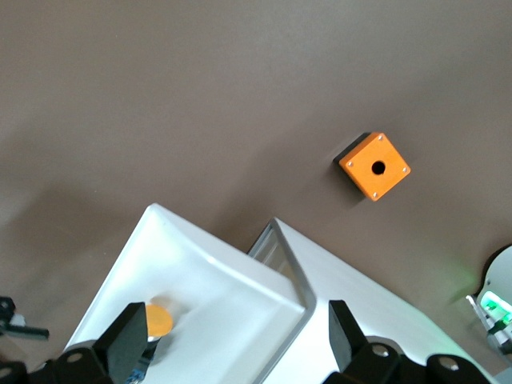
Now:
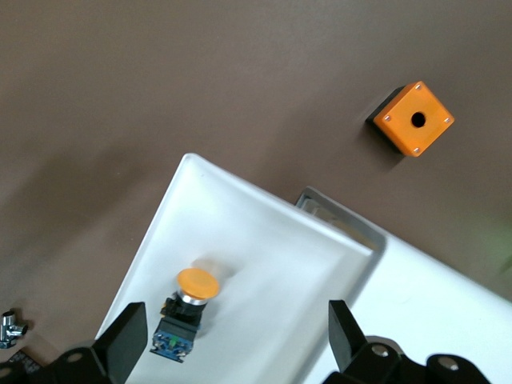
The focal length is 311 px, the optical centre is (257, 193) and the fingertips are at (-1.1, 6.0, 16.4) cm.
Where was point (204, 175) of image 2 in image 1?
[166, 224]
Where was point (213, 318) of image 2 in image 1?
[167, 348]
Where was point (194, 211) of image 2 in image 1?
[154, 255]
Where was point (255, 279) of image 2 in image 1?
[207, 316]
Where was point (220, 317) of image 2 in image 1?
[174, 347]
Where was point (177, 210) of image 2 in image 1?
[139, 254]
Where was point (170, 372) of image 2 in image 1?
out of view
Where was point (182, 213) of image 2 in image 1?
[143, 255]
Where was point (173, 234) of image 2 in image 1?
[134, 273]
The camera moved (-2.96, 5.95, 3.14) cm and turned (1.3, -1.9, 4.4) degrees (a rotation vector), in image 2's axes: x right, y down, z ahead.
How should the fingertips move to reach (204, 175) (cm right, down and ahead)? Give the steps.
In image 1: (166, 224)
Lens distortion: small
Corrected for the turn = (166, 224) rotated by (-1.3, 1.9, -4.4) degrees = (180, 237)
Shift in y = 237 − 175 = 62 px
Pixels from centre = 237 − 193 = 44 px
Depth = (focal length × move down − pixels from centre × move ahead) / shift = (311 × 5.95 − 44 × 3.14) / 62 = (1850.45 − 138.16) / 62 = 1712.29 / 62 = 27.6 cm
Right of the camera = (x − centre x) × depth / focal length = (204 − 257) × 27.6 / 311 = -4.7 cm
Down from the camera = (y − centre y) × depth / focal length = (175 − 193) × 27.6 / 311 = -1.6 cm
Offset = (right, down, depth) − fingertips = (-4.7, -1.6, 27.6) − (-1.1, 6.0, 16.4) = (-3.6, -7.6, 11.2) cm
Between the fingers? no
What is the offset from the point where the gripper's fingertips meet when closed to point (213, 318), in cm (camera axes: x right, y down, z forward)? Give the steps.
In image 1: (167, 348)
Lens distortion: small
Corrected for the turn = (167, 348) rotated by (-1.3, 1.9, -4.4) degrees = (189, 362)
Shift in y = 362 − 318 = 44 px
Pixels from centre = 362 − 193 = 169 px
Depth = (focal length × move down − pixels from centre × move ahead) / shift = (311 × 5.95 − 169 × 3.14) / 44 = (1850.45 − 530.66) / 44 = 1319.79 / 44 = 30.0 cm
Right of the camera = (x − centre x) × depth / focal length = (213 − 257) × 30.0 / 311 = -4.2 cm
Down from the camera = (y − centre y) × depth / focal length = (318 − 193) × 30.0 / 311 = 12.1 cm
Offset = (right, down, depth) − fingertips = (-4.2, 12.1, 30.0) − (-1.1, 6.0, 16.4) = (-3.1, 6.1, 13.6) cm
Between the fingers? no
